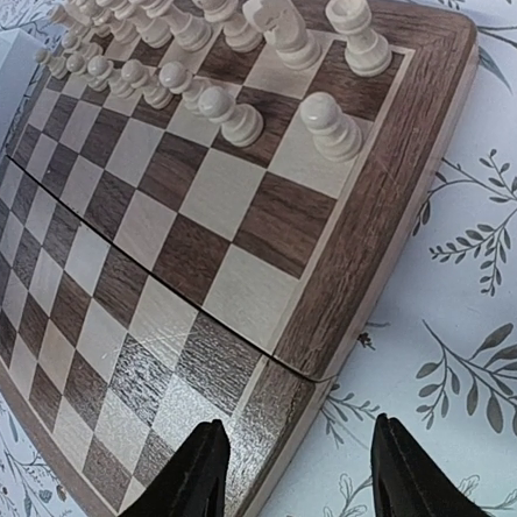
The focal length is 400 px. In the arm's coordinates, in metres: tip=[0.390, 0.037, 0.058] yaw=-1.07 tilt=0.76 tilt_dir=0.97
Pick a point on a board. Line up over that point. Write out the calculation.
Board: pixel (171, 278)
Spot straight below the gripper: (351, 399)
Gap right in the image ≈ -0.064 m
Gap up in the image ≈ 0.048 m
Image right, in the arm's axes = (cos(yaw), sin(yaw)) = (cos(-1.07), sin(-1.07)) = (0.480, -0.877)
Image up, in the arm's axes = (-sin(yaw), cos(yaw)) = (0.877, 0.480)
Move = gap right * image right + gap up * image up = -0.064 * (0.480, -0.877) + 0.048 * (0.877, 0.480) = (0.011, 0.079) m
Goal = tip + move = (0.390, 0.037) + (0.011, 0.079) = (0.401, 0.116) m
Distance to move = sqrt(0.011^2 + 0.079^2) = 0.080 m
Already lined up (within 0.02 m)? 0.080 >= 0.02, so no
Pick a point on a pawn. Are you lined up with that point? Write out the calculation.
Pawn: pixel (241, 124)
Spot straight below the gripper: (351, 399)
Gap right in the image ≈ -0.027 m
Gap up in the image ≈ 0.101 m
Image right, in the arm's axes = (cos(yaw), sin(yaw)) = (cos(-1.07), sin(-1.07)) = (0.480, -0.877)
Image up, in the arm's axes = (-sin(yaw), cos(yaw)) = (0.877, 0.480)
Move = gap right * image right + gap up * image up = -0.027 * (0.480, -0.877) + 0.101 * (0.877, 0.480) = (0.076, 0.072) m
Goal = tip + move = (0.390, 0.037) + (0.076, 0.072) = (0.466, 0.109) m
Distance to move = sqrt(0.076^2 + 0.072^2) = 0.105 m
Lined up (within 0.02 m)? 0.105 >= 0.02, so no
